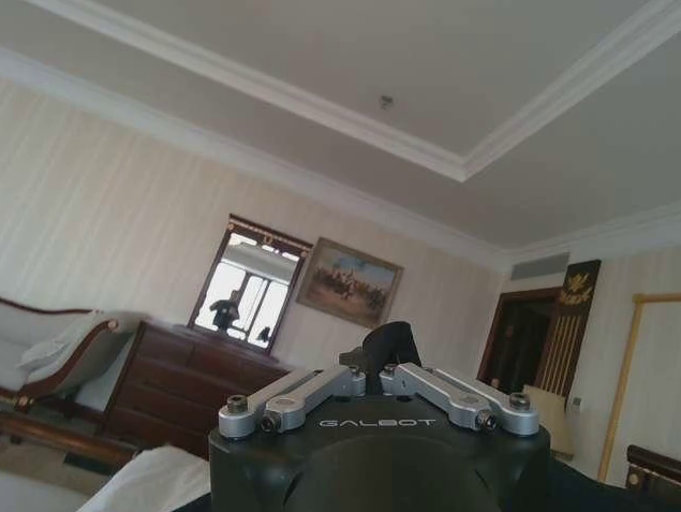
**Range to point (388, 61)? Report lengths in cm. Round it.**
Around 211 centimeters.

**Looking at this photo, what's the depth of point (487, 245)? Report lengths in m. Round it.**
Around 3.81 meters.

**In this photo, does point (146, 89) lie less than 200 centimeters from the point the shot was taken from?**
No.

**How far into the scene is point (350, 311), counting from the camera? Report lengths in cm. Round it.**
Around 350 centimeters.

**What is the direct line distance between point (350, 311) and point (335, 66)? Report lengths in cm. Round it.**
Around 192 centimeters.

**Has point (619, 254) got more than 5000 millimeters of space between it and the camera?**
No.

